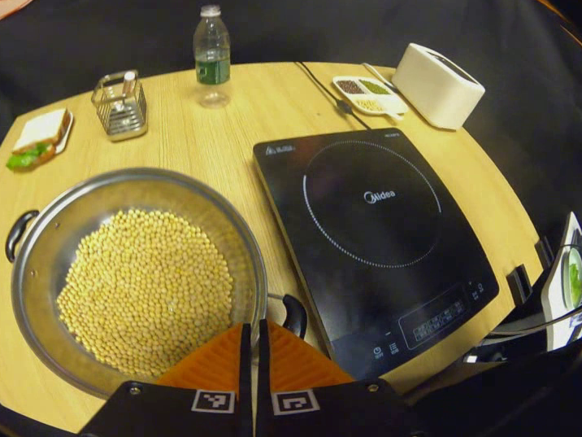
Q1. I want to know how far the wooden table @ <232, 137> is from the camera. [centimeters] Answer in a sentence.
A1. The camera sees the wooden table @ <232, 137> at a depth of 39.1 centimeters.

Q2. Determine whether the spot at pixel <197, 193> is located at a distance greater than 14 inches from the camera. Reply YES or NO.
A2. NO.

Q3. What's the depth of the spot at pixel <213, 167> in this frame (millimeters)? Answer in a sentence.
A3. The spot at pixel <213, 167> lies at roughly 353 millimeters from the camera.

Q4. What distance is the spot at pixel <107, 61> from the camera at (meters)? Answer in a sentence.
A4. From where the picture was taken, the spot at pixel <107, 61> is about 0.376 meters away.

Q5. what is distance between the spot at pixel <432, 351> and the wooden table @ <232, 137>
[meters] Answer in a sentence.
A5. Going straight from the spot at pixel <432, 351> to the wooden table @ <232, 137> covers 0.463 meters.

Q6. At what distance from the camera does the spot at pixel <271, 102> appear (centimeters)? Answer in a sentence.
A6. From where the picture was taken, the spot at pixel <271, 102> is about 45.0 centimeters away.

